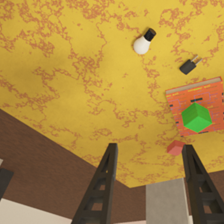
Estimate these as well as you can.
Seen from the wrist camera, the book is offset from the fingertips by 0.138 metres to the right.
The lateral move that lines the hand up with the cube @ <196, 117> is 0.120 metres to the right.
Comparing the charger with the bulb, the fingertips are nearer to the bulb.
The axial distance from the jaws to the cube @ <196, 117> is 0.200 metres.
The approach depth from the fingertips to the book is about 0.245 metres.
